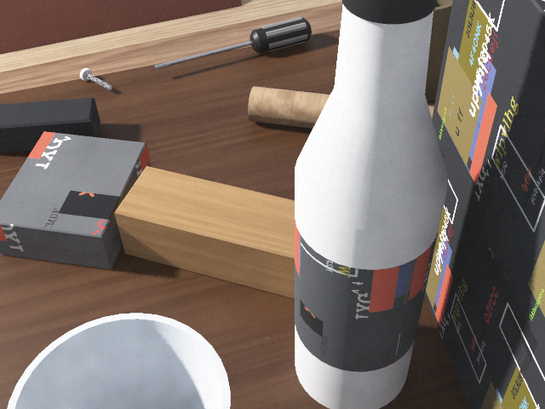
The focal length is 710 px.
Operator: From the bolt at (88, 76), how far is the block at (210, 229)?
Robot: 222 millimetres
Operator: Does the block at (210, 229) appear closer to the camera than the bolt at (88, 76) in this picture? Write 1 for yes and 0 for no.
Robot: 1
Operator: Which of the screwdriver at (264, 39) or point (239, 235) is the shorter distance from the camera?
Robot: point (239, 235)
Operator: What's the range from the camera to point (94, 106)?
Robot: 505 millimetres
